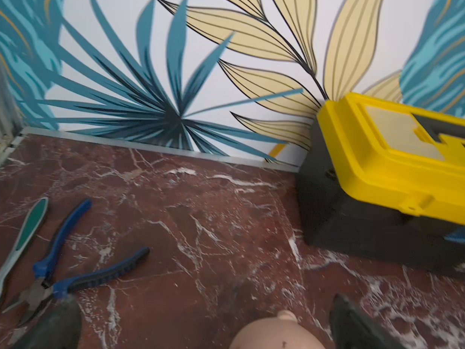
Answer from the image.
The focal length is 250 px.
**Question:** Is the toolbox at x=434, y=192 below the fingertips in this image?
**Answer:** no

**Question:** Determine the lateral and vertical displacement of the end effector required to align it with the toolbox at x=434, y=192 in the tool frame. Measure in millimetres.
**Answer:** right by 254 millimetres, down by 65 millimetres

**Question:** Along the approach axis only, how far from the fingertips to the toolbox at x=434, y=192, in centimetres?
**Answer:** 17.1 centimetres

